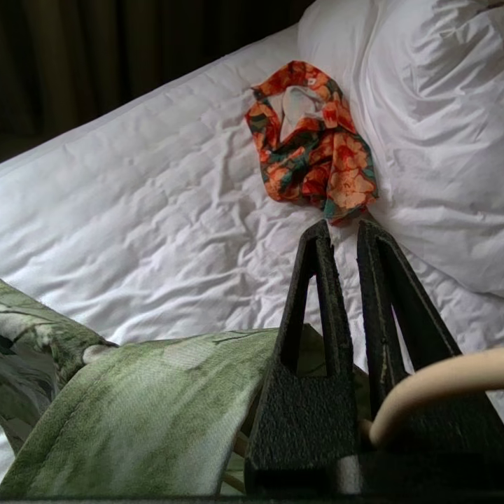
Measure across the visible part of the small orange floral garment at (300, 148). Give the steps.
Real size ≈ 22.5 cm
Edges: (260, 167), (353, 125)
Apparent size = √((353 − 260)² + (167 − 125)²) = 102 px
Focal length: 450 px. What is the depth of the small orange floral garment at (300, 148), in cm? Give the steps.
Depth = focal length × real size / apparent size = 450 × 22.5 / 102 = 99.3 cm
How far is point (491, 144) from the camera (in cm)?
84.1
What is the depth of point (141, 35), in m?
1.56
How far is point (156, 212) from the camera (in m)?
0.88
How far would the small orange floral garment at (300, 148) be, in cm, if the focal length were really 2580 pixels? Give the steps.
Depth = focal length × real size / apparent size = 2580 × 22.5 / 102 = 569.1 cm
